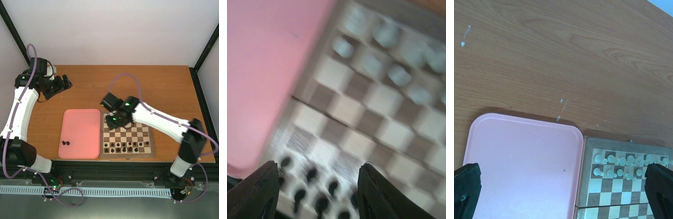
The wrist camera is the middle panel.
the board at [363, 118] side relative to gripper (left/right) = Right.
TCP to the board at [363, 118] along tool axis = 107mm.
